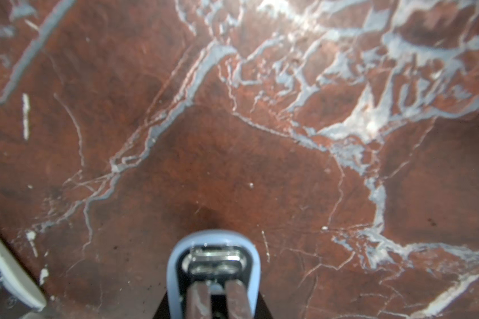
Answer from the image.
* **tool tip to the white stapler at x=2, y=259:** 94 millimeters.
